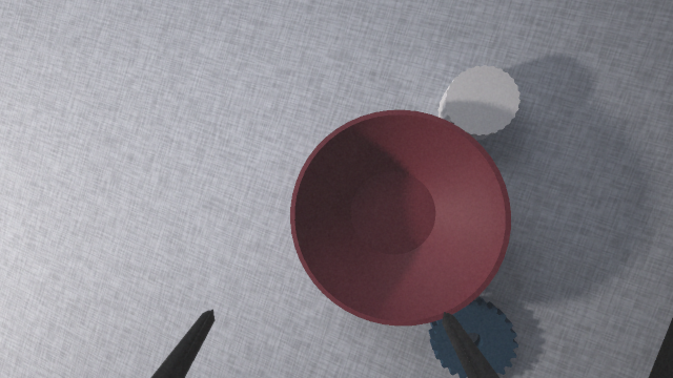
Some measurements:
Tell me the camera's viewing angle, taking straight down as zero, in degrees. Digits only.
9
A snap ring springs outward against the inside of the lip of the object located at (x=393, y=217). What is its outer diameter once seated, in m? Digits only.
0.133
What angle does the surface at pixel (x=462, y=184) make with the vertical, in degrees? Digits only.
42
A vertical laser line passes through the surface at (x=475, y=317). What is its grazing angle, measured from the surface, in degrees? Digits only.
90
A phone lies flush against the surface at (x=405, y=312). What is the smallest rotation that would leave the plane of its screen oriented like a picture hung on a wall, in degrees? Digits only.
33
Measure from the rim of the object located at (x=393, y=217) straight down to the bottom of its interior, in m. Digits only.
0.039
